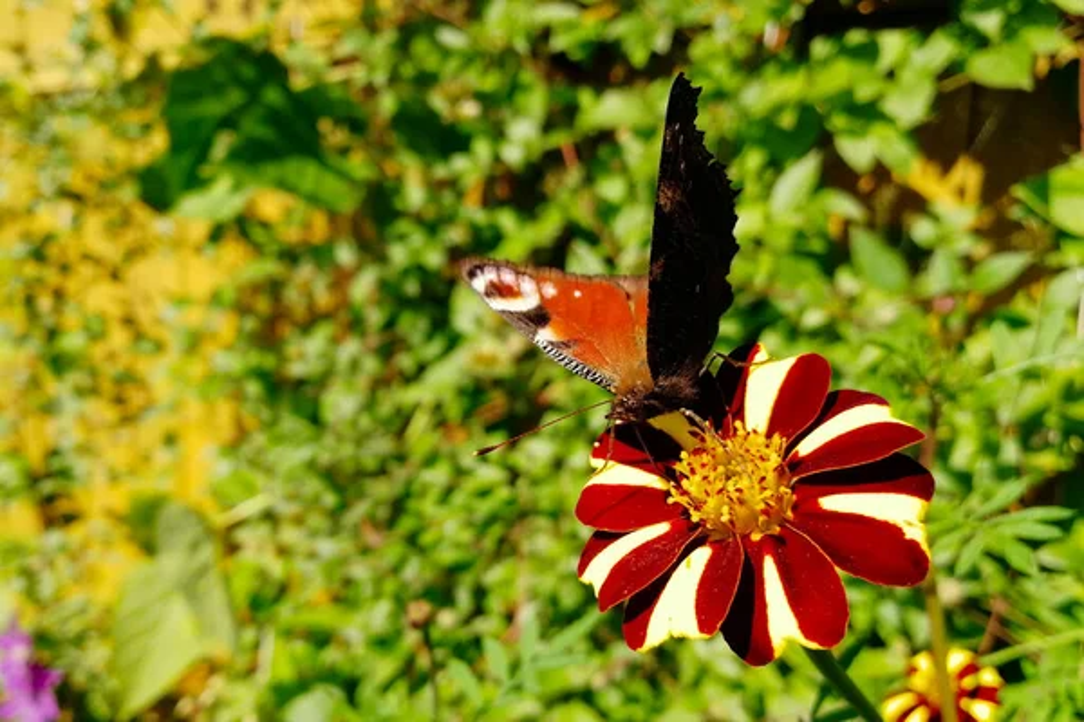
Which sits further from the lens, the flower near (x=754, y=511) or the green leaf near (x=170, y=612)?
The green leaf.

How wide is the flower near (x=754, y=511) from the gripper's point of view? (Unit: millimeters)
40 mm.

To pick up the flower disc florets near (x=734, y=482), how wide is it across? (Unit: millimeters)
14 mm.

